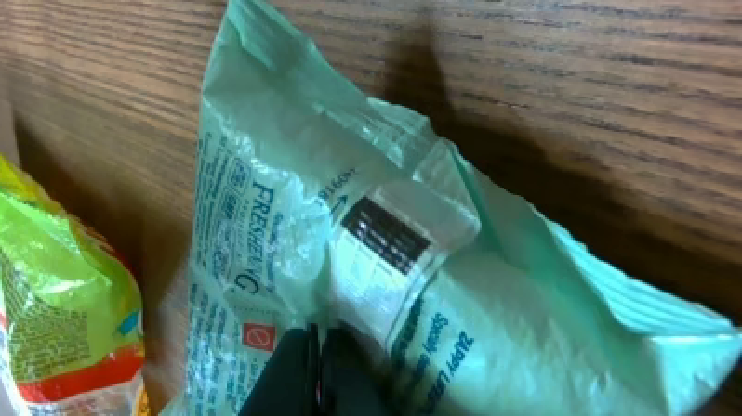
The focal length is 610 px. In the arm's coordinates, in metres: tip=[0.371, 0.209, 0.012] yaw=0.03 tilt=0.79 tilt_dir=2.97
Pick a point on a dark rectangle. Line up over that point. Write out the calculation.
Dark rectangle: pixel (372, 223)
Spot straight below the gripper: (415, 295)
Offset right in the image ≈ 0.013 m (measured parallel to the ground, though from here the point appears left of the landing spot)
Offset up in the image ≈ 0.029 m
Image right, in the arm's axes = (cos(yaw), sin(yaw)) = (cos(0.03), sin(0.03)) = (1.000, 0.030)
Image up, in the arm's axes = (-sin(yaw), cos(yaw)) = (-0.030, 1.000)
Move = offset right × image right + offset up × image up = 0.013 × (1.000, 0.030) + 0.029 × (-0.030, 1.000) = (0.012, 0.029) m
New position = tip + move = (0.371, 0.209) + (0.012, 0.029) = (0.383, 0.238) m
Length of the move = √(0.012² + 0.029²) = 0.031 m
Lined up to begin with (within 0.02 m)? 0.031 ≥ 0.02, so no
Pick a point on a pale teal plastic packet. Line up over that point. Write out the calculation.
Pale teal plastic packet: pixel (545, 361)
Spot straight below the gripper: (415, 295)
Offset right in the image ≈ 0.035 m
Offset up in the image ≈ 0.018 m (measured parallel to the ground, though from here the point appears below the landing spot)
Image right, in the arm's axes = (cos(yaw), sin(yaw)) = (cos(0.03), sin(0.03)) = (1.000, 0.030)
Image up, in the arm's axes = (-sin(yaw), cos(yaw)) = (-0.030, 1.000)
Move = offset right × image right + offset up × image up = 0.035 × (1.000, 0.030) + 0.018 × (-0.030, 1.000) = (0.034, 0.019) m
New position = tip + move = (0.371, 0.209) + (0.034, 0.019) = (0.405, 0.228) m
Length of the move = √(0.034² + 0.019²) = 0.039 m
Lined up to begin with (within 0.02 m)? 0.039 ≥ 0.02, so no
